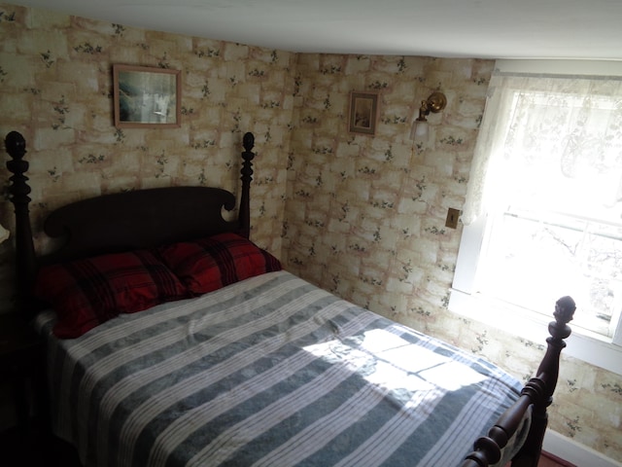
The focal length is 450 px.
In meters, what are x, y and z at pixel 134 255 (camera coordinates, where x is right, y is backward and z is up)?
(-1.03, -2.62, -0.13)

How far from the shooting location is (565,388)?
2.67 metres

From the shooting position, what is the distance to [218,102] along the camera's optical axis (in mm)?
3148

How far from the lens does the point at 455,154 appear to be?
2.88 meters

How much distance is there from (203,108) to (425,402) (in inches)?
90.8

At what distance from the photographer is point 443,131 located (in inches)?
115

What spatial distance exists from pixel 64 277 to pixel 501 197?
2511mm

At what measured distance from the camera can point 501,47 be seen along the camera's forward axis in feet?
6.82

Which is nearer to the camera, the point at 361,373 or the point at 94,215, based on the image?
the point at 361,373

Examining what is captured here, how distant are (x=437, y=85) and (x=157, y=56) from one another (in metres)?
1.77

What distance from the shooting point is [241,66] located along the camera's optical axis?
3.21m

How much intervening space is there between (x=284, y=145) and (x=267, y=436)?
8.32 feet

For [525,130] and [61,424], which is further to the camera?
[525,130]

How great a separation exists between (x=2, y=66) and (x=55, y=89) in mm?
255

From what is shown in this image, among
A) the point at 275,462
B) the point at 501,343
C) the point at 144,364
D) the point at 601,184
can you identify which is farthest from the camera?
the point at 501,343

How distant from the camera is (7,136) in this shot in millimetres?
2158

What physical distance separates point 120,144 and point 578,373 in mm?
3033

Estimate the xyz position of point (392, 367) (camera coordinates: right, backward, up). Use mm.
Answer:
(404, -2227, -665)

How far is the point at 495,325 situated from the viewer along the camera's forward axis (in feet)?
9.35

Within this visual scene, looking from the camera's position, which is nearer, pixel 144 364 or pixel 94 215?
pixel 144 364

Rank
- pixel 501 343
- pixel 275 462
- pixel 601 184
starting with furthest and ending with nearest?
pixel 501 343 → pixel 601 184 → pixel 275 462

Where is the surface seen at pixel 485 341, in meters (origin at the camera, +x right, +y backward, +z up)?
(1.15, -2.94, -0.71)

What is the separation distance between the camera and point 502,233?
282cm
